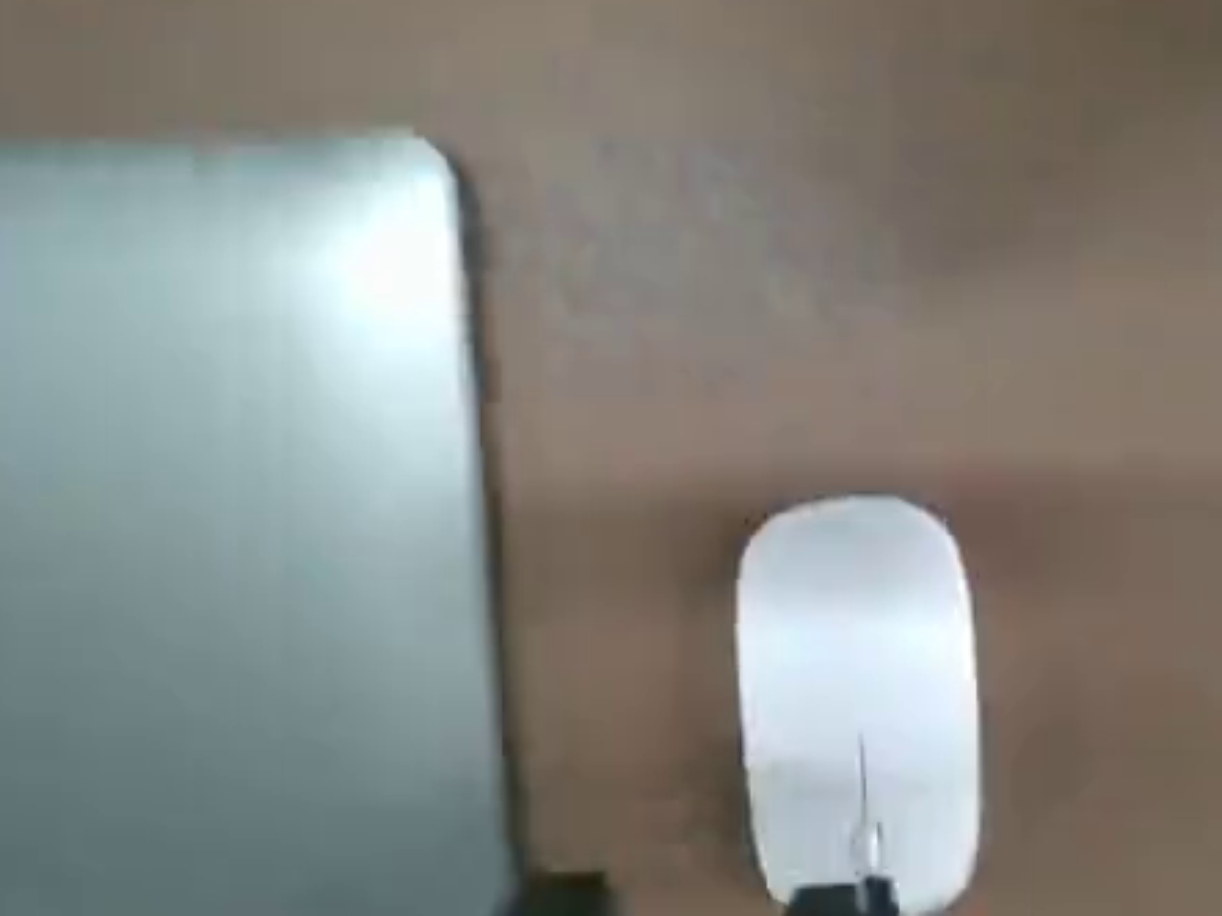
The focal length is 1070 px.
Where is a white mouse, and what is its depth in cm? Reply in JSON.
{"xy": [856, 622], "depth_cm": 25.9}
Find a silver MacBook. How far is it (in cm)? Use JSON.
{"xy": [194, 732], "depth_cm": 27.3}
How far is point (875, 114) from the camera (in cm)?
24.9
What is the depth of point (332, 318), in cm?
25.3
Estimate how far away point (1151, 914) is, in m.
0.287
